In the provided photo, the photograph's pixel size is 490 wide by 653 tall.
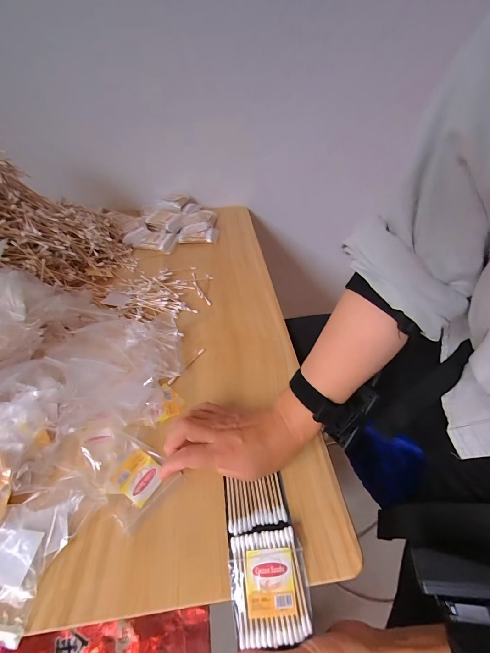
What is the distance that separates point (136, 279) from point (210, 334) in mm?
203

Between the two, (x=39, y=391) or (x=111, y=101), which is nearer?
(x=39, y=391)

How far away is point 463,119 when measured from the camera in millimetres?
1069

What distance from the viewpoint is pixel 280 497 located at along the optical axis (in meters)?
0.284

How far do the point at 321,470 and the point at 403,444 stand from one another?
0.137 metres

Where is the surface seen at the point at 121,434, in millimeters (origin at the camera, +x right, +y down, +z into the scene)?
(-137, 119, 317)

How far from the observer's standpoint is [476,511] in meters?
0.271

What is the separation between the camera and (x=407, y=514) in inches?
12.56

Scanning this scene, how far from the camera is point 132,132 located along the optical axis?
1.532ft

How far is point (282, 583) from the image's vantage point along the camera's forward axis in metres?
0.238

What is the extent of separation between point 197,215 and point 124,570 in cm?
64.9

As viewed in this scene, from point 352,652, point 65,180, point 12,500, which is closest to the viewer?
point 352,652

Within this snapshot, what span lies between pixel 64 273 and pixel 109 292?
0.085 m

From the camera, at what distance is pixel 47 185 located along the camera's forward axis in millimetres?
627

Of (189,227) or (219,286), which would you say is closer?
(219,286)

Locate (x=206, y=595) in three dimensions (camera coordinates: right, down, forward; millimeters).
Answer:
(-32, 222, 236)

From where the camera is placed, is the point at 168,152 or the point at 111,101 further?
the point at 168,152

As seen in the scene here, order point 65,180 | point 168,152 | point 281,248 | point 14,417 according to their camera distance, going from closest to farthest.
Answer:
point 14,417
point 168,152
point 65,180
point 281,248

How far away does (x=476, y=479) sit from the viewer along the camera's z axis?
296 mm

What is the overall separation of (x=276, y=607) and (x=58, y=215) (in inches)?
25.33

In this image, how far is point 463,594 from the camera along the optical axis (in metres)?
0.217

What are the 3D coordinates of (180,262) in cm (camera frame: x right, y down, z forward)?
(-13.4, -13.4, 59.6)

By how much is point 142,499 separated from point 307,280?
2.503 ft
